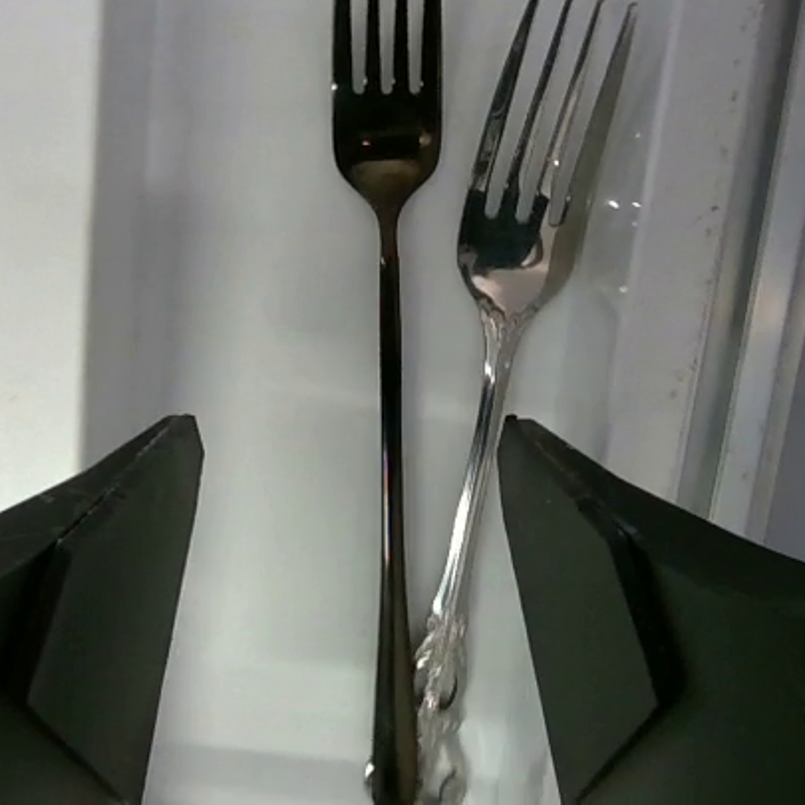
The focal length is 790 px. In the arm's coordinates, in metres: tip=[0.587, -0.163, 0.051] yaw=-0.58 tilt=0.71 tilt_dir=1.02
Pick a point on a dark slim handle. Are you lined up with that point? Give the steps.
Dark slim handle: at (394, 724)
Spot straight below the gripper: (351, 392)
Offset right in the picture ~ 0.010 m
Offset up in the picture ~ -0.083 m
Picture right, in the arm's axes = (cos(yaw), sin(yaw)) = (cos(-0.58), sin(-0.58)) = (0.836, -0.548)
Picture up, in the arm's axes = (-sin(yaw), cos(yaw)) = (0.548, 0.836)
Move = offset right * picture right + offset up * picture up = 0.010 * (0.836, -0.548) + (-0.083) * (0.548, 0.836) = (-0.037, -0.075) m
Goal = tip + move = (0.587, -0.163) + (-0.037, -0.075) = (0.550, -0.238) m
Length of the move = sqrt((-0.037)**2 + (-0.075)**2) = 0.084 m
Lined up (within 0.02 m)? 0.084 >= 0.02, so no
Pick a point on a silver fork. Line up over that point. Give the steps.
Silver fork: at (517, 249)
Spot straight below the gripper: (351, 392)
Offset right in the picture ~ 0.038 m
Offset up in the picture ~ 0.033 m
Picture right, in the arm's axes = (cos(yaw), sin(yaw)) = (cos(-0.58), sin(-0.58)) = (0.836, -0.548)
Picture up, in the arm's axes = (-sin(yaw), cos(yaw)) = (0.548, 0.836)
Move = offset right * picture right + offset up * picture up = 0.038 * (0.836, -0.548) + 0.033 * (0.548, 0.836) = (0.050, 0.007) m
Goal = tip + move = (0.587, -0.163) + (0.050, 0.007) = (0.637, -0.156) m
Length of the move = sqrt(0.050**2 + 0.007**2) = 0.050 m
Lined up to begin with (within 0.02 m)? 0.050 >= 0.02, so no
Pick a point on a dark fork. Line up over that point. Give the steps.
Dark fork: at (384, 128)
Spot straight below the gripper: (351, 392)
Offset right in the picture ~ 0.008 m
Offset up in the picture ~ 0.059 m
Picture right, in the arm's axes = (cos(yaw), sin(yaw)) = (cos(-0.58), sin(-0.58)) = (0.836, -0.548)
Picture up, in the arm's axes = (-sin(yaw), cos(yaw)) = (0.548, 0.836)
Move = offset right * picture right + offset up * picture up = 0.008 * (0.836, -0.548) + 0.059 * (0.548, 0.836) = (0.039, 0.045) m
Goal = tip + move = (0.587, -0.163) + (0.039, 0.045) = (0.626, -0.118) m
Length of the move = sqrt(0.039**2 + 0.045**2) = 0.060 m
Lined up to begin with (within 0.02 m)? 0.060 >= 0.02, so no
